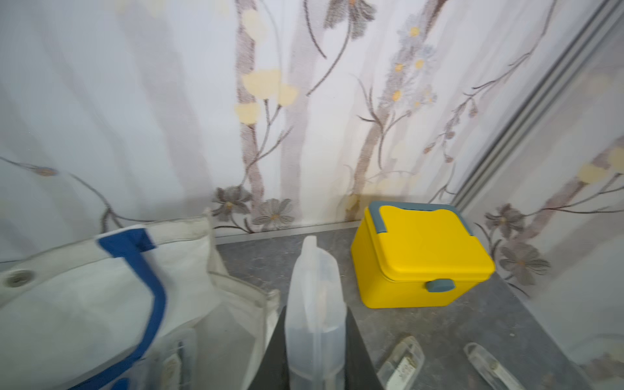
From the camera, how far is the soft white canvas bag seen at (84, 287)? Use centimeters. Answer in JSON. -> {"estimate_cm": 22.7}
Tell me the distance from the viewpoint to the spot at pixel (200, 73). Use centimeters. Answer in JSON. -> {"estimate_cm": 31.0}
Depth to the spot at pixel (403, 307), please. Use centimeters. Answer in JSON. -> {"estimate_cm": 44.5}
